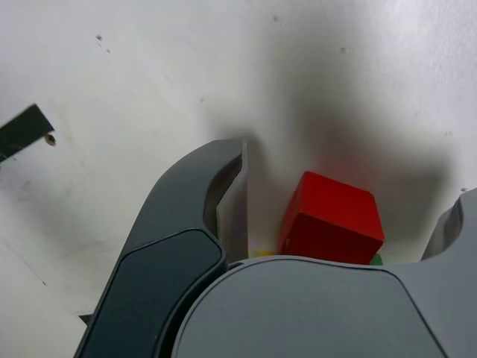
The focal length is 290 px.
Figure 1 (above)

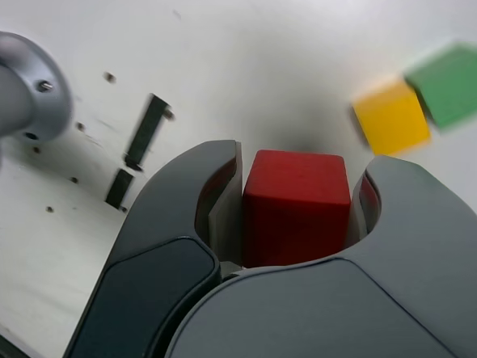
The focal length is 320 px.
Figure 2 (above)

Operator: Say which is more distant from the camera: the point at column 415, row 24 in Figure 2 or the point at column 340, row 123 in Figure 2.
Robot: The point at column 340, row 123 in Figure 2
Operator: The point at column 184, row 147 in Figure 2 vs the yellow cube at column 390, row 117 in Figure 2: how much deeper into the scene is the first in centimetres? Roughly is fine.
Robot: 9 cm
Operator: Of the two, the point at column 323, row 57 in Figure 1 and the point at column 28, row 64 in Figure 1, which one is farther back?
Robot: The point at column 28, row 64 in Figure 1
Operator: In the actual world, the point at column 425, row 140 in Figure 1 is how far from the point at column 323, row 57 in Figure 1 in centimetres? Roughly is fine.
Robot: 6 cm
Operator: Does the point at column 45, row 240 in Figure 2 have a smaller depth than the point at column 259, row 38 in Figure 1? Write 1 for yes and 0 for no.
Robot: 0
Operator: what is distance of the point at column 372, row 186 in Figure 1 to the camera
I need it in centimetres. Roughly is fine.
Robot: 15 cm
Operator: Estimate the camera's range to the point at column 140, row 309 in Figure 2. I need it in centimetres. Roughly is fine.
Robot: 6 cm
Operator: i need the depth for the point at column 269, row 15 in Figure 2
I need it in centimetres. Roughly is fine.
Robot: 24 cm
